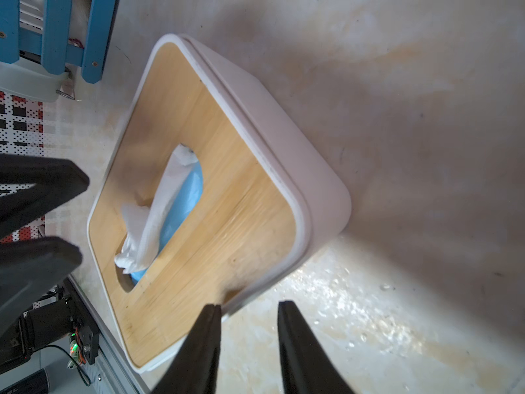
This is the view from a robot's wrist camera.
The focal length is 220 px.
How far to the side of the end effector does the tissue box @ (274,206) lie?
1 cm to the right
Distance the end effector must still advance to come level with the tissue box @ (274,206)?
1 cm
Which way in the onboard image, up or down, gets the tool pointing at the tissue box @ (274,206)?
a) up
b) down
a
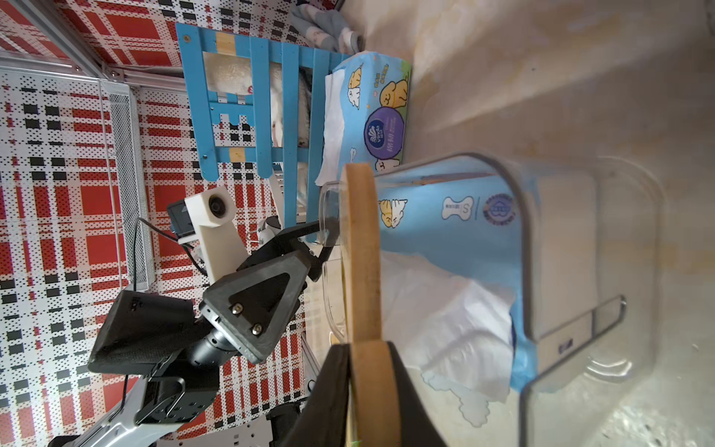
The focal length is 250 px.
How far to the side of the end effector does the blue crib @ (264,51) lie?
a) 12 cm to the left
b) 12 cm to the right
a
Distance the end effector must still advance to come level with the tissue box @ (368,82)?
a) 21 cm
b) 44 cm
a
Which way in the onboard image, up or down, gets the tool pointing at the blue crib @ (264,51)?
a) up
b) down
a
